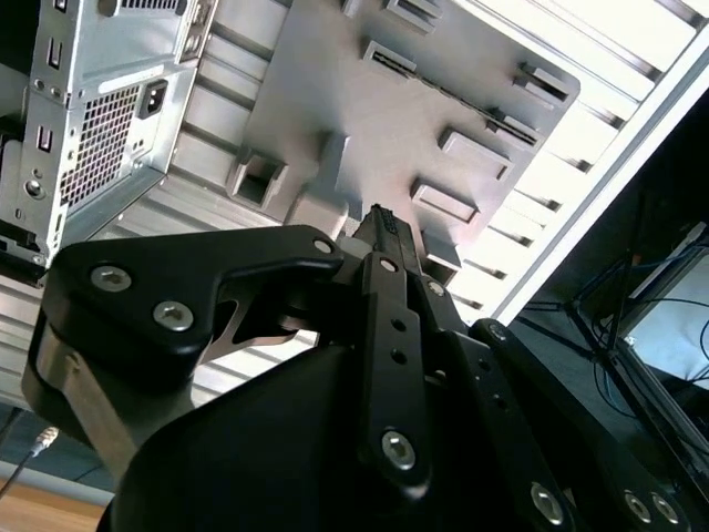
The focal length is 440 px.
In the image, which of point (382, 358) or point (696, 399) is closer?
point (382, 358)

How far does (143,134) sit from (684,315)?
150.2 centimetres

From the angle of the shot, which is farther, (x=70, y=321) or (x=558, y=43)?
(x=558, y=43)

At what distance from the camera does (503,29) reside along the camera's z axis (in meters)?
0.309

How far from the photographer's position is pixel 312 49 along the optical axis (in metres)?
0.319

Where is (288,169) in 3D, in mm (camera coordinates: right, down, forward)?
(-54, -78, 364)

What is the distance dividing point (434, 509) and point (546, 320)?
1.442 metres

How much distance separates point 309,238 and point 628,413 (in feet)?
6.188

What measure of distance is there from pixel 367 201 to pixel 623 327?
1244mm

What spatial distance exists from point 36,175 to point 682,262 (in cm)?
144.3

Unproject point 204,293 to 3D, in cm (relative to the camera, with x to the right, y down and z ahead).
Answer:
(-2.8, 0.6, 8.4)

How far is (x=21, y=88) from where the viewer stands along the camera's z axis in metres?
0.191

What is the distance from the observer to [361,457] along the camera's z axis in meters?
0.063

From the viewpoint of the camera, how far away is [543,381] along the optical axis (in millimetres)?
107

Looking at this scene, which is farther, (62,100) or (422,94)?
(422,94)

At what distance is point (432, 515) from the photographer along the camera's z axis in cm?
6.5

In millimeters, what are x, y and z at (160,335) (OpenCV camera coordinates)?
(-32, 12, 71)

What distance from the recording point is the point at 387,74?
32.5 cm

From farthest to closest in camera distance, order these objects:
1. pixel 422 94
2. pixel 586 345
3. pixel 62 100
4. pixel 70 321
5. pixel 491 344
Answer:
pixel 586 345
pixel 422 94
pixel 62 100
pixel 491 344
pixel 70 321

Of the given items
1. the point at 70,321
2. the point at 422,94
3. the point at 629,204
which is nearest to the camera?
the point at 70,321

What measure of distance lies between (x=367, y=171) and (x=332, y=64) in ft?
0.280

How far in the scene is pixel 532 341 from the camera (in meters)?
1.428

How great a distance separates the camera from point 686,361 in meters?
1.377
